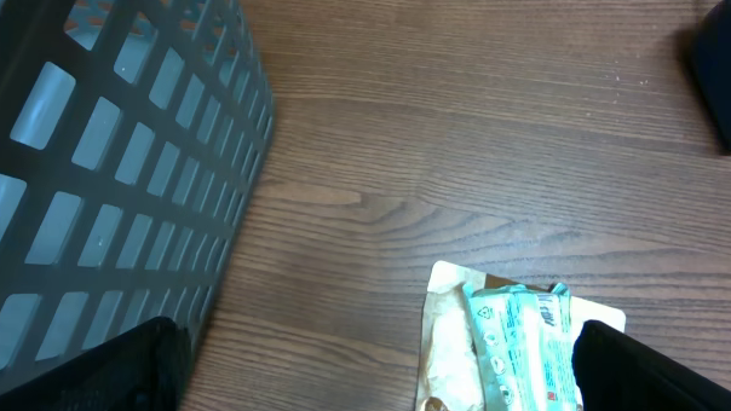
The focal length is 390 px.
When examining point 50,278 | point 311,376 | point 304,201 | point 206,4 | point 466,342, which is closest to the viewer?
point 50,278

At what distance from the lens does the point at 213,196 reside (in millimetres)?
278

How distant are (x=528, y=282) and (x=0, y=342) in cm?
32.1

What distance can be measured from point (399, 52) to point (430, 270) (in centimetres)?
20.8

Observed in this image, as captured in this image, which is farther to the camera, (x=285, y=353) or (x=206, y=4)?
(x=285, y=353)

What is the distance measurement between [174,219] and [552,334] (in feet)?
0.87

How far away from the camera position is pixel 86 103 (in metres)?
0.15

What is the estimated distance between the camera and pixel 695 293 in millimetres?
308

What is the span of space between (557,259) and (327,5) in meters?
0.33

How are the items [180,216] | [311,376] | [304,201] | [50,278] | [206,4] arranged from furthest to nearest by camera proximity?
[304,201]
[311,376]
[180,216]
[206,4]
[50,278]

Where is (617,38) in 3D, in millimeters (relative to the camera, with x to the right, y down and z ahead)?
(236, -157, 360)

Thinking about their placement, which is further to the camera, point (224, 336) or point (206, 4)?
point (224, 336)

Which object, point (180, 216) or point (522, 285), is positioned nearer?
point (180, 216)

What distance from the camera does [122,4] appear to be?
152 mm

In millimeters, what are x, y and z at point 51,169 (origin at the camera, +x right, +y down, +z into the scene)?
(-114, -13, 143)

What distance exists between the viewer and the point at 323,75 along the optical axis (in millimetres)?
379

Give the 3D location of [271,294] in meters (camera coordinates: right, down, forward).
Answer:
(-0.081, 0.076, 0.339)

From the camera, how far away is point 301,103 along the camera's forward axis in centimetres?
37.5

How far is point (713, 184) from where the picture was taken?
0.32 metres

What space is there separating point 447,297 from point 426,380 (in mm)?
64

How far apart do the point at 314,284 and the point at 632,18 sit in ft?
1.26

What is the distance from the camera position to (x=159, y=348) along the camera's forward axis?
0.287 ft

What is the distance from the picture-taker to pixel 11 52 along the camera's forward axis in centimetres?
11.8
